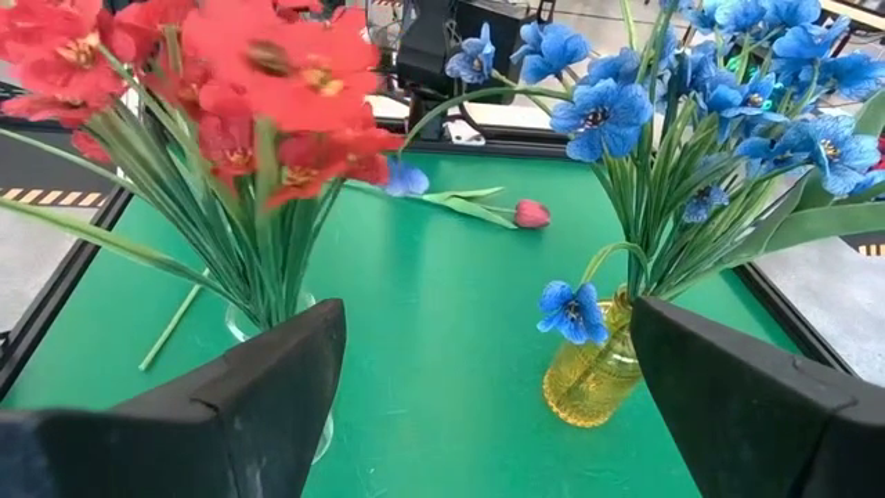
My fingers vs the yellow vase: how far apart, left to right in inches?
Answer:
4.0 to the right
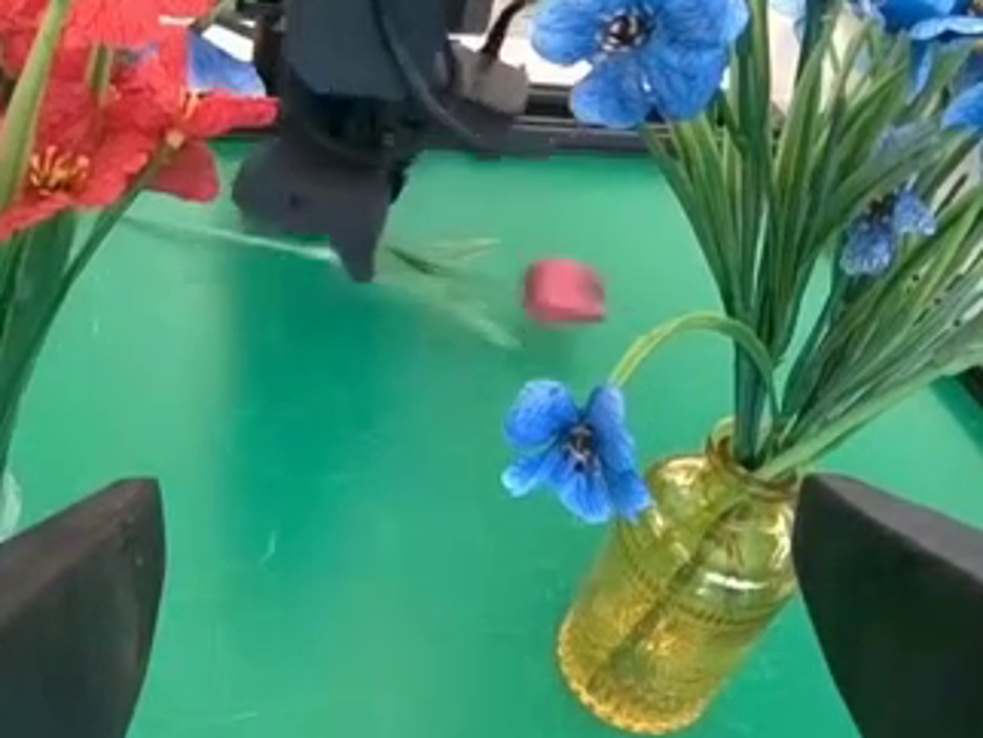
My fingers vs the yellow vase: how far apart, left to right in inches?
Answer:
3.5 to the right
